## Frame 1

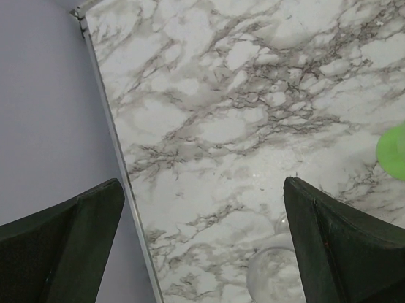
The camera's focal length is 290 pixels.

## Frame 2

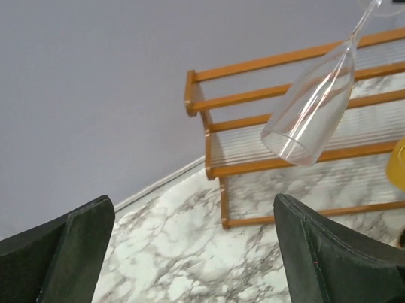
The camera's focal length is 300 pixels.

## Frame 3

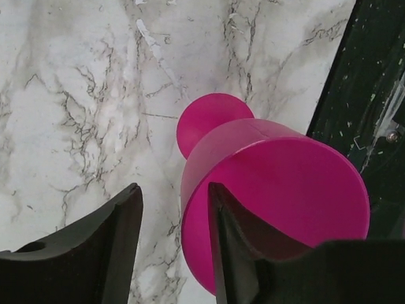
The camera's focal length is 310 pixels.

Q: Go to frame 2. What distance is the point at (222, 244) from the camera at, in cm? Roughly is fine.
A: 64 centimeters, roughly.
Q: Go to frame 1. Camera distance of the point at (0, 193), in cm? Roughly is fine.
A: Somewhere near 36 centimeters.
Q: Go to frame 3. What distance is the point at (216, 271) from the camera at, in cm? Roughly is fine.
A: Around 12 centimeters.
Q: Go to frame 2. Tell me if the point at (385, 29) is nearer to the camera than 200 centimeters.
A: yes
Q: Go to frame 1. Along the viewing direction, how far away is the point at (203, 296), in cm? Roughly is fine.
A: Somewhere near 45 centimeters.
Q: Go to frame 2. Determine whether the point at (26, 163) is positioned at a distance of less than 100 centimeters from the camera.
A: yes
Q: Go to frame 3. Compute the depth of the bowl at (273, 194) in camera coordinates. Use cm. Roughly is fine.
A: The camera is 18 centimeters from the bowl at (273, 194).
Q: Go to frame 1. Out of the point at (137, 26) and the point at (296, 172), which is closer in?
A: Looks like the point at (296, 172).
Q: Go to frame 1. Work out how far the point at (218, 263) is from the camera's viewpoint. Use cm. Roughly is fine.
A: That's 44 centimeters.
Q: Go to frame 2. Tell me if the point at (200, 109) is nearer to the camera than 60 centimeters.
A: yes
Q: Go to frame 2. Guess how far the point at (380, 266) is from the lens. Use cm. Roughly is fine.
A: About 6 centimeters.
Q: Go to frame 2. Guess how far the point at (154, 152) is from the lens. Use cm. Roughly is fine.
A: About 75 centimeters.
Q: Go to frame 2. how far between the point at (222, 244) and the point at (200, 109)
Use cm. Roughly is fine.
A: Approximately 31 centimeters.
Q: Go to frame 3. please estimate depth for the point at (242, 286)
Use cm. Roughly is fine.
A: 7 centimeters or so.
